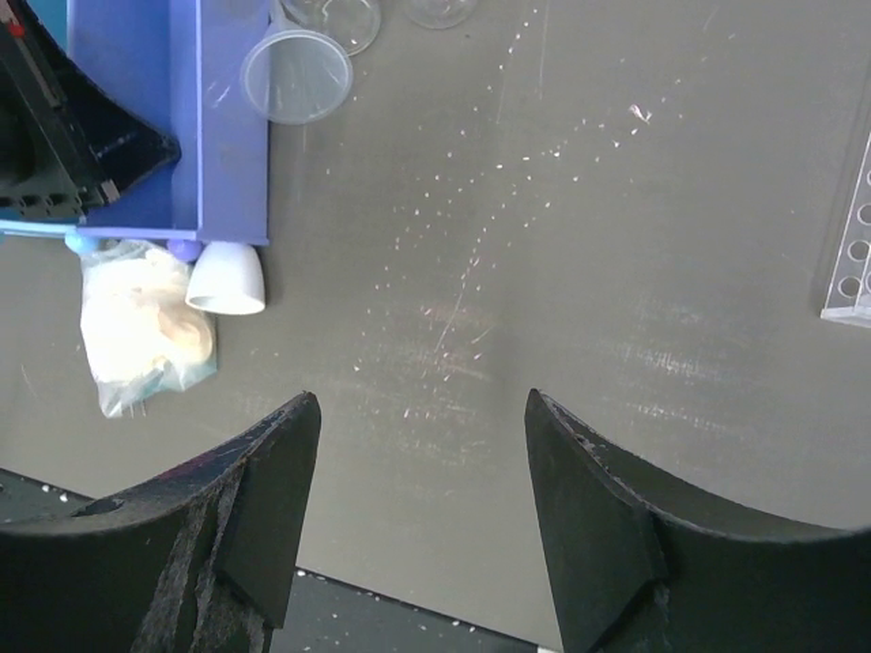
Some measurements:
> Relative to my fingertips, how far to the side is the small white cup near (225, 286) in cm?
To line the gripper up with the small white cup near (225, 286), it needs to move 12.1cm left.
> Is the small white cup near (225, 286) beyond where the jaws end up after a 30cm advance along their pointing direction?
No.
